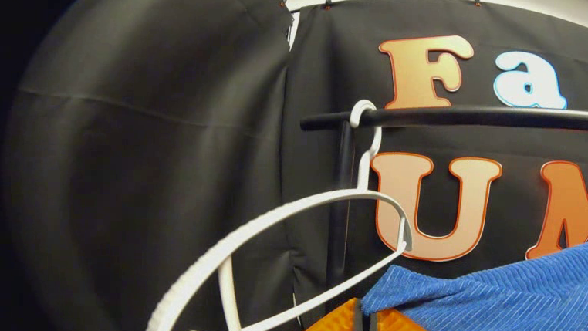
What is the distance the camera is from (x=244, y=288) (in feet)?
1.656

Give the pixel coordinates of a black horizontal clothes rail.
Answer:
(515, 118)

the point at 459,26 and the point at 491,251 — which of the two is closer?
the point at 491,251

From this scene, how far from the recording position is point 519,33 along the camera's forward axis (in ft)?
1.356

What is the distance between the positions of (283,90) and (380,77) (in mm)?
302

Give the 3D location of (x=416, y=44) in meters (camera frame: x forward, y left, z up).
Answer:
(0.589, -0.330, 0.423)

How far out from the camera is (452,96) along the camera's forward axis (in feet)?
1.660

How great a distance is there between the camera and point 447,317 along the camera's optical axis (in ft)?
0.280

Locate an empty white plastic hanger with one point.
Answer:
(276, 261)

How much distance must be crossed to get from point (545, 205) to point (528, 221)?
0.205ft

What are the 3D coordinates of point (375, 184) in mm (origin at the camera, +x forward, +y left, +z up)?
(602, -206, -54)

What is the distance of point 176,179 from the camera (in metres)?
0.420

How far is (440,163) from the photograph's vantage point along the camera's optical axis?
49.6 cm

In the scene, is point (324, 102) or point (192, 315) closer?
point (192, 315)

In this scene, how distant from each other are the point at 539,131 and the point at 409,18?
0.582m

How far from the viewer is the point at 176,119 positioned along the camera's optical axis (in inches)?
16.76

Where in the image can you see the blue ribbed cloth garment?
(523,308)

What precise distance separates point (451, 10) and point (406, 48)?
28.3 centimetres

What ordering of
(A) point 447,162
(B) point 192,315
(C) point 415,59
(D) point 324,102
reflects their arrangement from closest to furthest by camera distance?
(B) point 192,315 → (A) point 447,162 → (C) point 415,59 → (D) point 324,102

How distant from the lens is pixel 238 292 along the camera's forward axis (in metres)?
0.489
